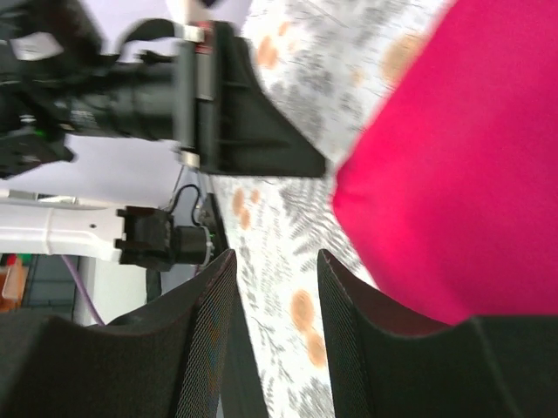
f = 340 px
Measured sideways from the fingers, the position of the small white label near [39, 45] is one hundred thirty-seven millimetres to the left.
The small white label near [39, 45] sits one hundred ninety-five millimetres from the camera.
